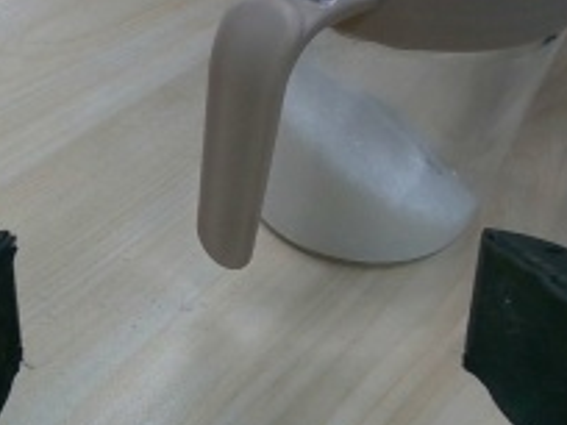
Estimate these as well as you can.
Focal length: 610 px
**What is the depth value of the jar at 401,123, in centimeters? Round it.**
16

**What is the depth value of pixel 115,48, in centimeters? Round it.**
27

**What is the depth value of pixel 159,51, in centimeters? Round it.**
27

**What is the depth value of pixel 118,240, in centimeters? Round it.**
19

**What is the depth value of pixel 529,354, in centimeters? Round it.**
9

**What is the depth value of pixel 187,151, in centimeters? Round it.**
22

